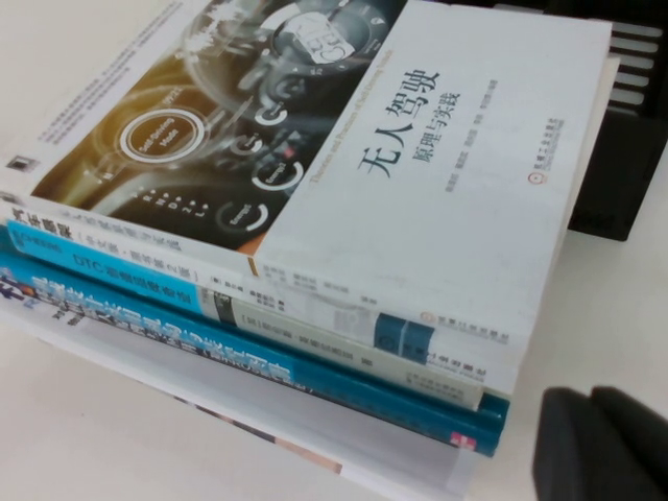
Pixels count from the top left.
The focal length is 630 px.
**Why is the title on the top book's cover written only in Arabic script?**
It isn't in Arabic script; the large title on the top book is in Chinese characters.

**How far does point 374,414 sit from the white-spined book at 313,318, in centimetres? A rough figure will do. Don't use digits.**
Five centimetres.

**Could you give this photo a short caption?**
A stack of Chinese books on a white surface

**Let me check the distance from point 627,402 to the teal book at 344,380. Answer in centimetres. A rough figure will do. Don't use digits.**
Sixteen centimetres.

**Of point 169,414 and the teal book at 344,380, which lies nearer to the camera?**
The teal book at 344,380.

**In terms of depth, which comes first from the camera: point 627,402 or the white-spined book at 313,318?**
Point 627,402.

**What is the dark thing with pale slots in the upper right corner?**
A black slotted object, partly out of view

